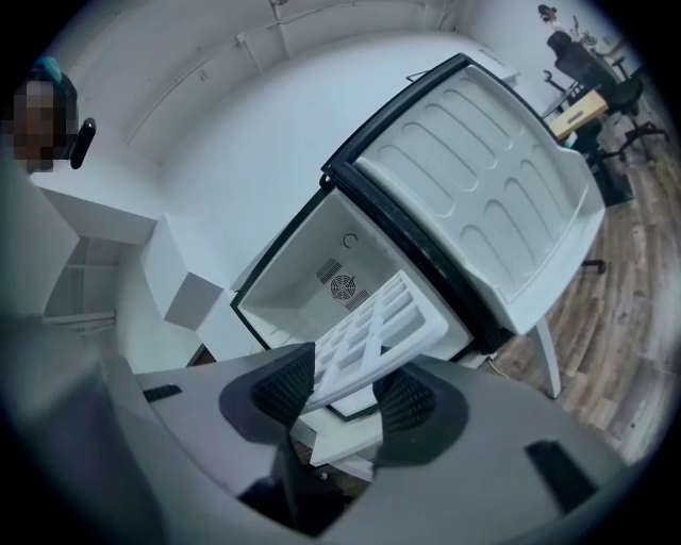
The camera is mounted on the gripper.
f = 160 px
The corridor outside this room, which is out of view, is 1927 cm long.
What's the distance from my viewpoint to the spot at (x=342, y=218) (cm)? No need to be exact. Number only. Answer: 40
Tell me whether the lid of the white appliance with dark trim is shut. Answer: No, the lid is standing open.
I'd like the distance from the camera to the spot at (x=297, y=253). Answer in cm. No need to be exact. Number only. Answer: 38
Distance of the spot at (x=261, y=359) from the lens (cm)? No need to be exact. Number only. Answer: 8
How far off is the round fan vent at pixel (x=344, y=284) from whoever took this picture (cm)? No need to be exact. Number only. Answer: 50
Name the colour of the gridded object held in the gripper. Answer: The gridded object is white.
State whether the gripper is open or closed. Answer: Closed on a white gridded object.
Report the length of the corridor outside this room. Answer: The corridor is 1927 cm long.
